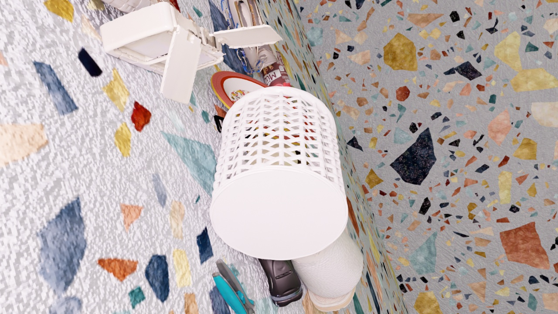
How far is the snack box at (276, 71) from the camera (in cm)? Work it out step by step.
Edge pixels: (276, 51), (289, 86)
Actual span across the line of sight ≈ 10.3 cm
Apparent span = √((289 − 276)² + (86 − 51)²) = 37 px
Focal length ≈ 400 px
Distance = focal length × actual span / apparent span = 400 × 10.3 / 37 = 111.4 cm
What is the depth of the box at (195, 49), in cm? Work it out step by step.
Edge pixels: (100, 26), (281, 39)
Actual span across the line of sight ≈ 22.0 cm
Apparent span = √((281 − 100)² + (39 − 26)²) = 181 px
Distance = focal length × actual span / apparent span = 400 × 22.0 / 181 = 48.6 cm
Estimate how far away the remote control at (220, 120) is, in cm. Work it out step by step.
Edge pixels: (213, 115), (247, 138)
Actual span across the line of sight ≈ 7.6 cm
Apparent span = √((247 − 213)² + (138 − 115)²) = 41 px
Distance = focal length × actual span / apparent span = 400 × 7.6 / 41 = 74.1 cm
